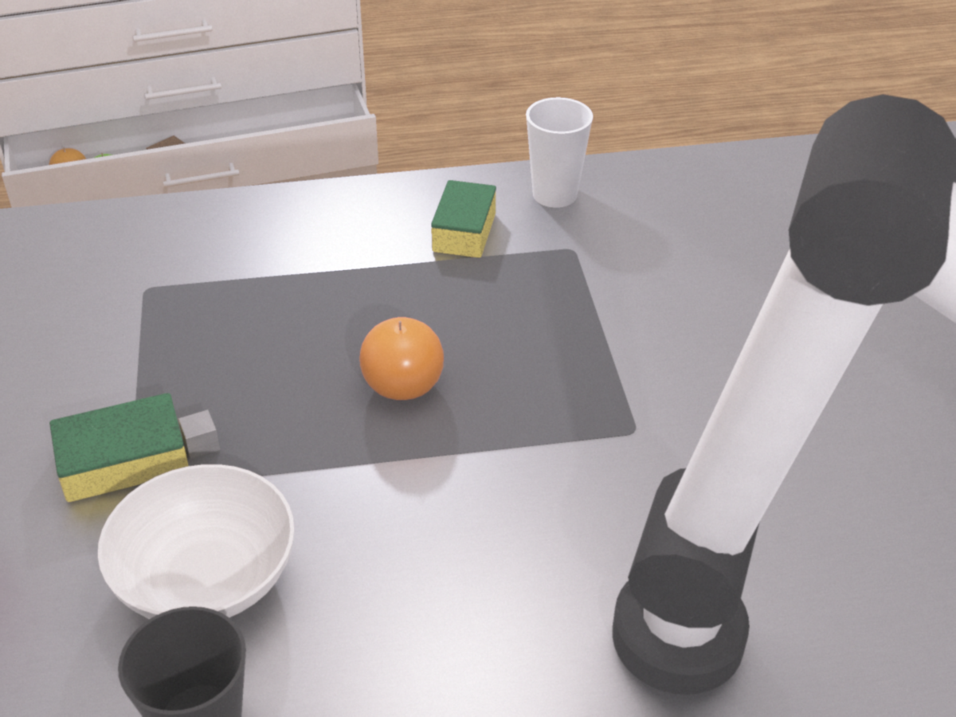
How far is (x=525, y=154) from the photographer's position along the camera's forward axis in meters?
2.70

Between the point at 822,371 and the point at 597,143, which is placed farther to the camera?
the point at 597,143

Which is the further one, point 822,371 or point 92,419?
point 92,419

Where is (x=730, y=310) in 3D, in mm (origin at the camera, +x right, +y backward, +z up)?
(266, -1298, 51)

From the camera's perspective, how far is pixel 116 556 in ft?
3.35

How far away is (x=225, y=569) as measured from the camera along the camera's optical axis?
104.3cm

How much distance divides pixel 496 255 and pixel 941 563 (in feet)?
1.85

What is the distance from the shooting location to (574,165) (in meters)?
1.39

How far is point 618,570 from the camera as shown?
1.05 m

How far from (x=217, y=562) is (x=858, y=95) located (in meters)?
2.29

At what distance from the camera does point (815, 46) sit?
120.26 inches

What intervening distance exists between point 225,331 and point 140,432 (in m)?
0.19

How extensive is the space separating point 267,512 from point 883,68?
239.2cm

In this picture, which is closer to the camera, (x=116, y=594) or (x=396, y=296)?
(x=116, y=594)

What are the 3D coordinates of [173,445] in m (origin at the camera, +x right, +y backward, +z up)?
(-0.271, -1.099, -0.078)

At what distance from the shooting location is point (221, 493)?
1.07 metres

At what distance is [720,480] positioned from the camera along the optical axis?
0.82m

